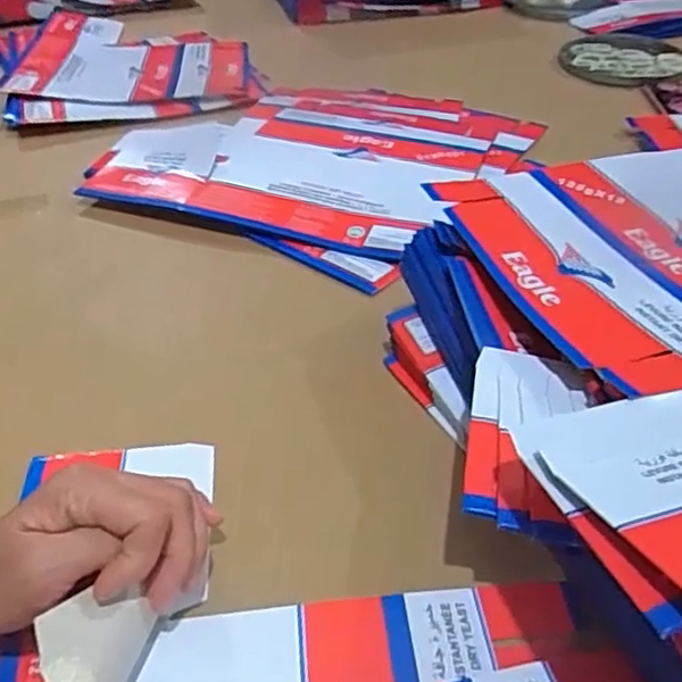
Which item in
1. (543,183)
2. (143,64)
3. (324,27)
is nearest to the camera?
(543,183)

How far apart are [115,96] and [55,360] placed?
17.61 inches

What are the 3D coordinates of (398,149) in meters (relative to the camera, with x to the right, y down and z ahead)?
(0.058, -0.194, 0.716)

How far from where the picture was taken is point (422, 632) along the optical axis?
350mm

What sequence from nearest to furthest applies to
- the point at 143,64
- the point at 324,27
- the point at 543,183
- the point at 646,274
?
1. the point at 646,274
2. the point at 543,183
3. the point at 143,64
4. the point at 324,27

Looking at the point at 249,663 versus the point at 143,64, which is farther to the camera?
the point at 143,64

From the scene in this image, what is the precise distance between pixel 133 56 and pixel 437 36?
0.44 metres

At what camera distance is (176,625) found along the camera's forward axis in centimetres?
35.8

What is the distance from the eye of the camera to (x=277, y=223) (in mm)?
626

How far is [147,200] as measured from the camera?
66.0cm

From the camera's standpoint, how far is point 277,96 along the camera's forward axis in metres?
0.86

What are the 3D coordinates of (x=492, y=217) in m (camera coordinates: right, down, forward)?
(0.104, -0.085, 0.485)

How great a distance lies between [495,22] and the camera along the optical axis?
1.07 meters

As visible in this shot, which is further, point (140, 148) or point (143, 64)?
point (143, 64)

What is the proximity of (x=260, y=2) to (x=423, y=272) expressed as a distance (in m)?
0.88

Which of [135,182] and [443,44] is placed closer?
[135,182]

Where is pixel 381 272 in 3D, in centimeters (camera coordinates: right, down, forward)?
(3.3, -5.7, 58.3)

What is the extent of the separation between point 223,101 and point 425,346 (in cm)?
50.6

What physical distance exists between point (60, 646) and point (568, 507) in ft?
0.71

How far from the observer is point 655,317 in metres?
0.40

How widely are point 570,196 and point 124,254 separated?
1.240 feet

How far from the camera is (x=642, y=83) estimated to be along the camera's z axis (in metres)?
0.88

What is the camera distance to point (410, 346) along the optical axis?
0.48 metres
